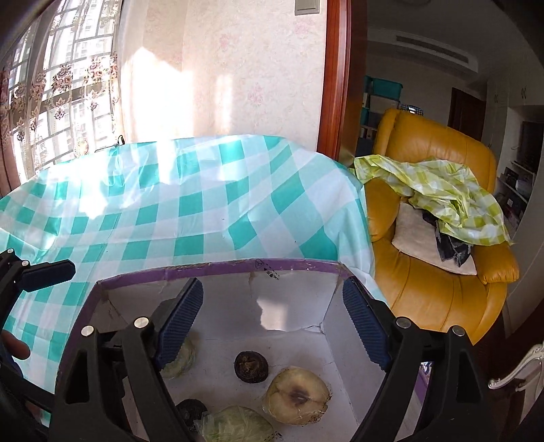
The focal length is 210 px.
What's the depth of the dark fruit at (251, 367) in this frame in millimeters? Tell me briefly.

The depth at the dark fruit at (251, 367) is 178 mm.

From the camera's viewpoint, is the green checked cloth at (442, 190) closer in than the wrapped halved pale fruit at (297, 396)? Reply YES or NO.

NO

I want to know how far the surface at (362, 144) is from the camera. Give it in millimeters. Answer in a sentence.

The camera is separated from the surface at (362, 144) by 2866 mm.

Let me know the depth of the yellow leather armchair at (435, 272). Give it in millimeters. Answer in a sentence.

Measured from the camera, the yellow leather armchair at (435, 272) is 595 mm away.

